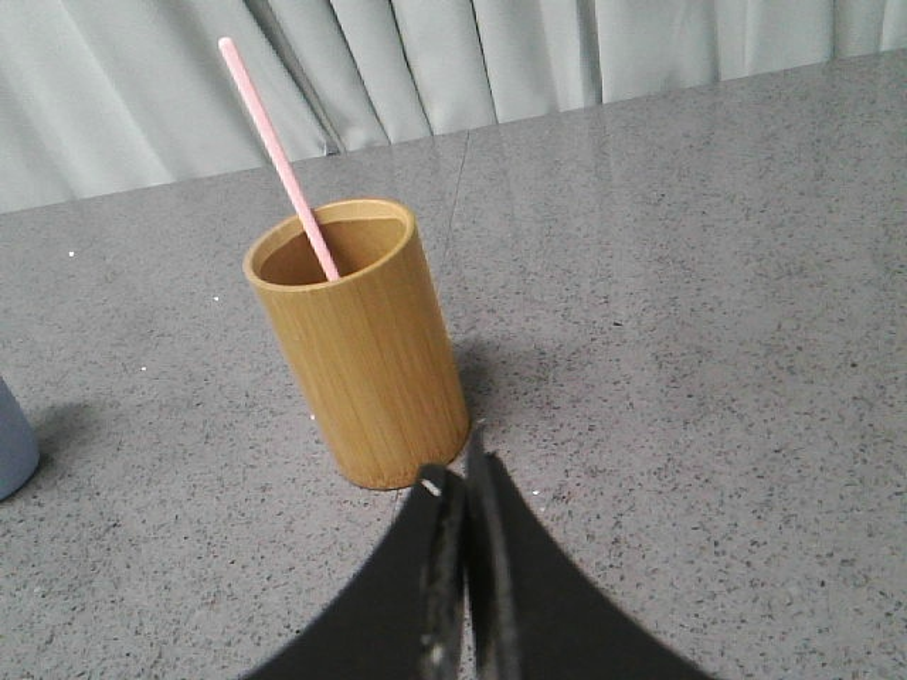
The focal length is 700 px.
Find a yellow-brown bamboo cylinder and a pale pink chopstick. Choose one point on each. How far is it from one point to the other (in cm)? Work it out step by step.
Yellow-brown bamboo cylinder: at (362, 342), depth ≈ 31.0 cm
Pale pink chopstick: at (279, 157), depth ≈ 33.7 cm
Offset in the image plane ≈ 9.8 cm
Depth offset = 33.7 − 31.0 = 2.7 cm
Distance = √(offset in the image plane² + depth offset²) = √(9.8² + 2.7²) = 10.2 cm
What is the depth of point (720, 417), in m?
0.357
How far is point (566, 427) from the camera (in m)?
0.376
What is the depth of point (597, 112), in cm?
69.9
